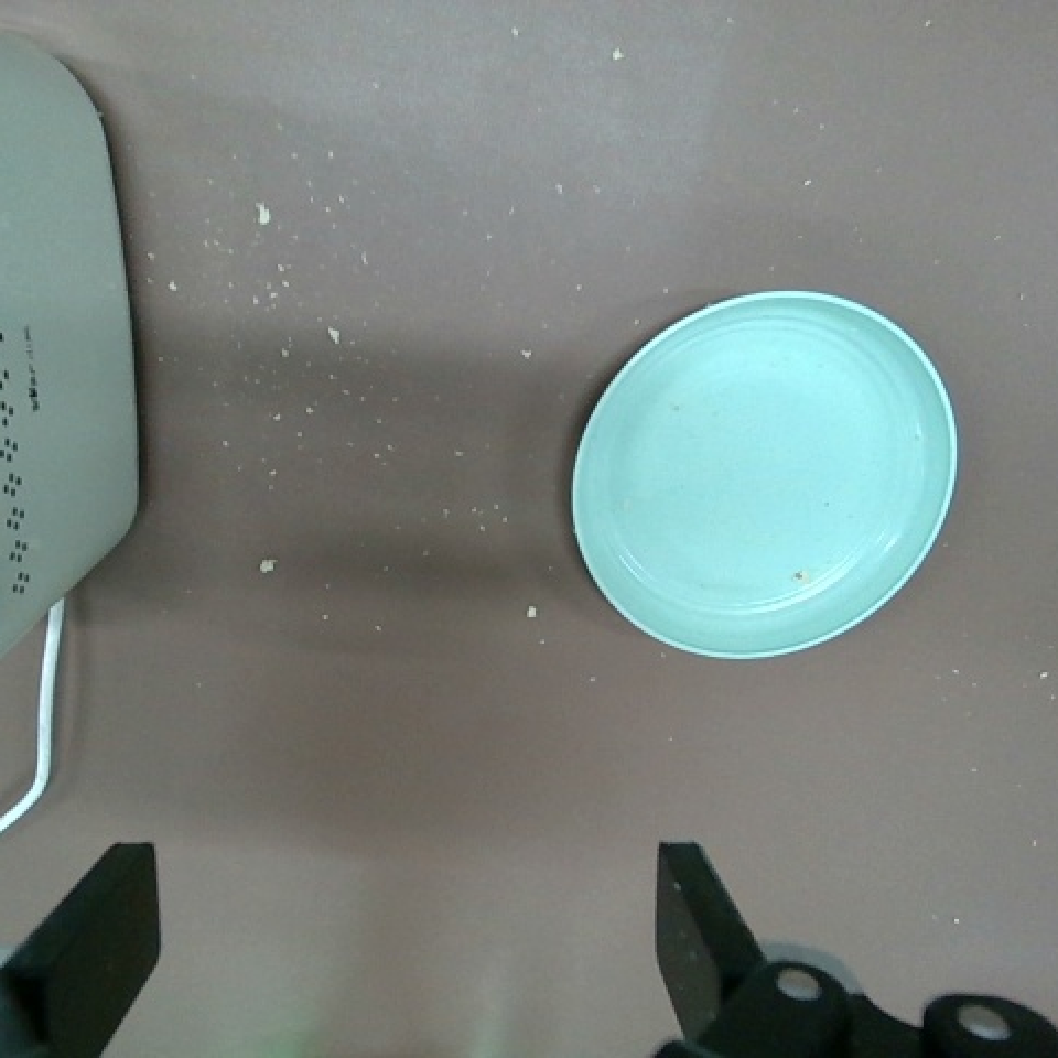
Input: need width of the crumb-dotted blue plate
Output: about 8.0 inches
